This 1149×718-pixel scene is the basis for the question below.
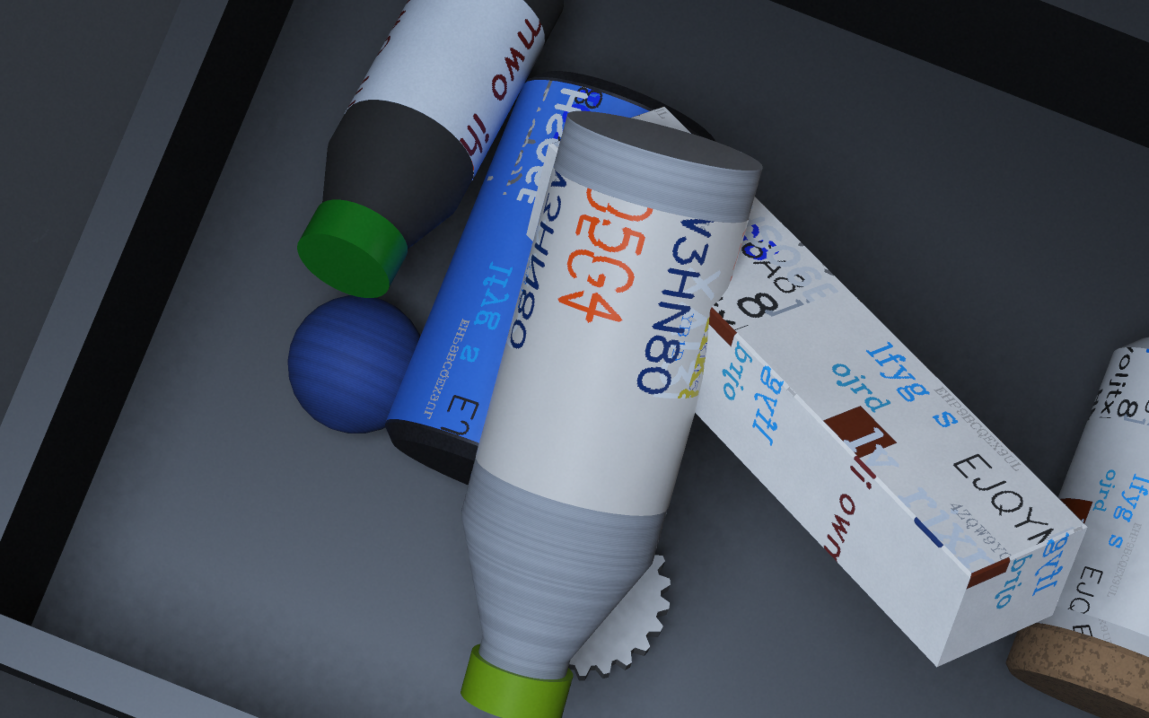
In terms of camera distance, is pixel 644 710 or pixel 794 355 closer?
pixel 794 355

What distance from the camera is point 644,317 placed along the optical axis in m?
1.083

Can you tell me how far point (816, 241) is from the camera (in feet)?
4.102

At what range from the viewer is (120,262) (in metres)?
1.133

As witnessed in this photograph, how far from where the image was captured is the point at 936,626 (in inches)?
41.49

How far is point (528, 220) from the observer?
1.178m

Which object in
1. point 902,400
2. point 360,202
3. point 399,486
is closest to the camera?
point 902,400

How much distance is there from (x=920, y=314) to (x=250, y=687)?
24.0 centimetres

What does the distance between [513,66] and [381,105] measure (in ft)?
0.150

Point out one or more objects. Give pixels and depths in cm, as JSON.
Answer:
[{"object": "bottle", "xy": [419, 133], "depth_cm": 116.7}, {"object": "box", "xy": [873, 449], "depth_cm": 106.5}]

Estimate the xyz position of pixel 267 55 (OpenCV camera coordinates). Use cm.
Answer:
(-9.7, -9.6, 125.0)

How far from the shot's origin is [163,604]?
123.1 centimetres

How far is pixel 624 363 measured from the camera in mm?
1085

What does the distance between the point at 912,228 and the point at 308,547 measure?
21.5 cm

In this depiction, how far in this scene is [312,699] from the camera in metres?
1.227

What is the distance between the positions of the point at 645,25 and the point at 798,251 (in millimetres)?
165

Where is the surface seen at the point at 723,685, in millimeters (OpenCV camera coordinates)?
(46, 101, 1229)

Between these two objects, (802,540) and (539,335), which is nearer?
(539,335)
